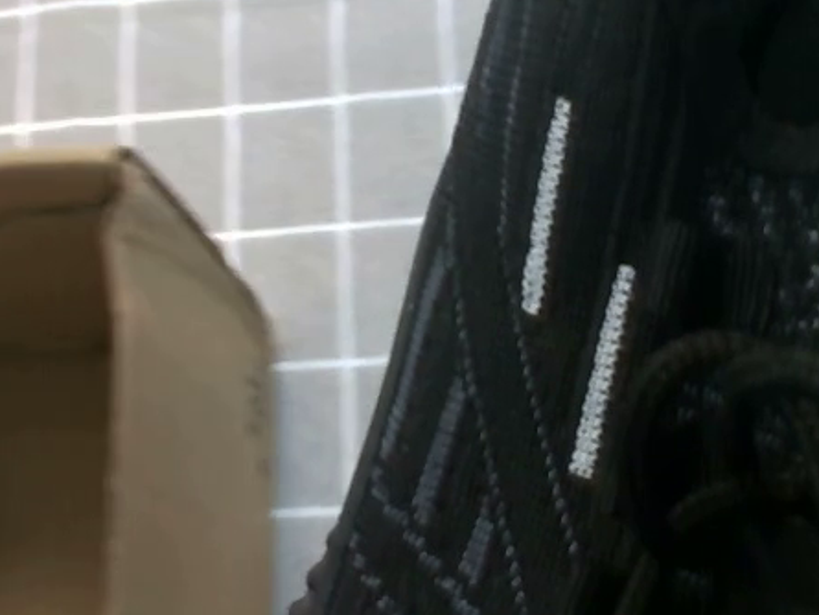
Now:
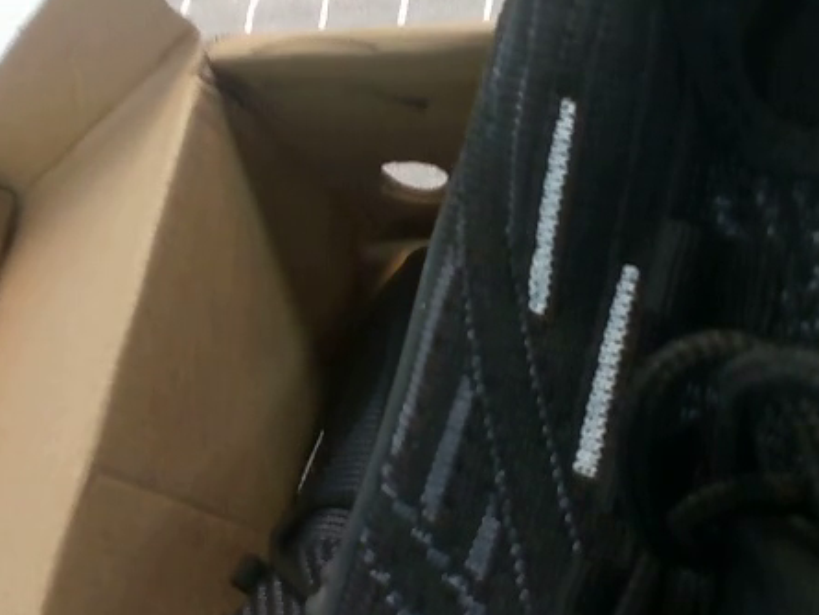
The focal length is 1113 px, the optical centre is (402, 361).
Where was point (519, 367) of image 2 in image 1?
moved
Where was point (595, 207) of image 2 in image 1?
moved
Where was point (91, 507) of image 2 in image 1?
out of view
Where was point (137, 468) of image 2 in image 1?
out of view
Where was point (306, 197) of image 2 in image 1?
out of view
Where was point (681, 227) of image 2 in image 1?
moved
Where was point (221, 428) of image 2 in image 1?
out of view
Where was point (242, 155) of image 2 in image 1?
out of view
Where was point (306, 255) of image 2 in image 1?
out of view
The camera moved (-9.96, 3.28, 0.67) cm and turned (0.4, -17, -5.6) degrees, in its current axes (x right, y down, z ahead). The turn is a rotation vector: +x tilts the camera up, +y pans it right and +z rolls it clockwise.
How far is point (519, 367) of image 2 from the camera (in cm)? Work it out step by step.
Match in image 1: it moved, so can't triangulate
Depth ~ 12.9 cm
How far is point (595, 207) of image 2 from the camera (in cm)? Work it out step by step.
Match in image 1: it moved, so can't triangulate
Depth ~ 12.9 cm
